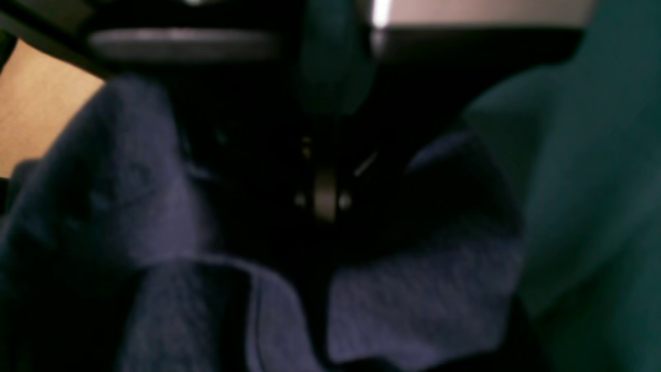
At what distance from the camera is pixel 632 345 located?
0.344 ft

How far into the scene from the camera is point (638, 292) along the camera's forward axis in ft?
0.350
